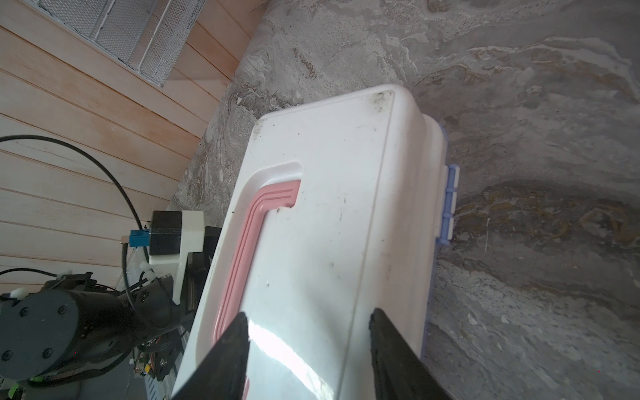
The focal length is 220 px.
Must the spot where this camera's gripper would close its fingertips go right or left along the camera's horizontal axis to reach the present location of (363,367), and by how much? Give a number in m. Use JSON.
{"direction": "right", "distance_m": 0.026}

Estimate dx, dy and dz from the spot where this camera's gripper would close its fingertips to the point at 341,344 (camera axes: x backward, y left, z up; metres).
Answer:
(-0.006, -0.018, -0.012)

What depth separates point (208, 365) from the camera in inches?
2.60

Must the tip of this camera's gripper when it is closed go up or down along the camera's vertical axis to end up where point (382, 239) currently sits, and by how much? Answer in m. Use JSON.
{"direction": "up", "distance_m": 0.031}

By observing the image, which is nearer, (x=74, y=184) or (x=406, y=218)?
(x=406, y=218)

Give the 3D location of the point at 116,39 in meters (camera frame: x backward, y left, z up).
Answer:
(-0.431, 0.362, 0.285)

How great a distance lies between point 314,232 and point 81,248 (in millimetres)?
770

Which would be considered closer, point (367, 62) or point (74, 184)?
point (367, 62)

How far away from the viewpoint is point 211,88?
2.132 ft

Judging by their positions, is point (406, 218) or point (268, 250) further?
point (268, 250)

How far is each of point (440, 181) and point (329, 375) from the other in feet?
0.399

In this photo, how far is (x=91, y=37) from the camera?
40.2cm

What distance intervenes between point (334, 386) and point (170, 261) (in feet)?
0.639

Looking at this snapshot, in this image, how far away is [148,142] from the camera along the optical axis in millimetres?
602

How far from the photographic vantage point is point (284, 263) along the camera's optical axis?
5.28 inches

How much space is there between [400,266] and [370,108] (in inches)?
3.20

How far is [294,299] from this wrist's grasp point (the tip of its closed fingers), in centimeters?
2.9

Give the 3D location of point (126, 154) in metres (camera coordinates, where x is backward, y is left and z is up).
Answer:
(-0.582, 0.463, 0.104)

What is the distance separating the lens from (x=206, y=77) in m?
0.632

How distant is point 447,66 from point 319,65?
0.205 meters

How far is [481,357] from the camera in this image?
0.161m

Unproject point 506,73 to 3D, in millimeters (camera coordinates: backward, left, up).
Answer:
(-205, -186, 106)

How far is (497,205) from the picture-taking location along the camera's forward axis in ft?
0.594

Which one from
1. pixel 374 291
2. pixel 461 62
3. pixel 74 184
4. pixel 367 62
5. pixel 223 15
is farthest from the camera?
pixel 223 15

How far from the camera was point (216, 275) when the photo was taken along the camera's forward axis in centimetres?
17.3

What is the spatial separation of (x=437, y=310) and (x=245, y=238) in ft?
0.547

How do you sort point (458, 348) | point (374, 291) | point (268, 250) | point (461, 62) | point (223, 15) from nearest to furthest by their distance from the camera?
point (374, 291)
point (268, 250)
point (458, 348)
point (461, 62)
point (223, 15)
